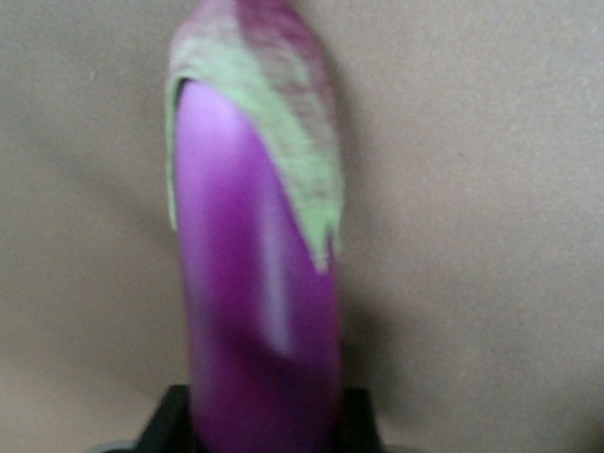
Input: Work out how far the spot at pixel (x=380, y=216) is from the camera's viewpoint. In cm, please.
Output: It's roughly 14.1cm from the lens.
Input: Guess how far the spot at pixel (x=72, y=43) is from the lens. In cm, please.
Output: 14.3cm or so.
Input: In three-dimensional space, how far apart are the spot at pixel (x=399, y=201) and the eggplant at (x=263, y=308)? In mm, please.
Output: Somewhere around 46mm.
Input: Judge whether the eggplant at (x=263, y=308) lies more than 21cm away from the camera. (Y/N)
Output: N
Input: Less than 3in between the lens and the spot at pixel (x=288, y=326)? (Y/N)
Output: N
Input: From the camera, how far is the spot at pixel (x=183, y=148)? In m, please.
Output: 0.113m, roughly.
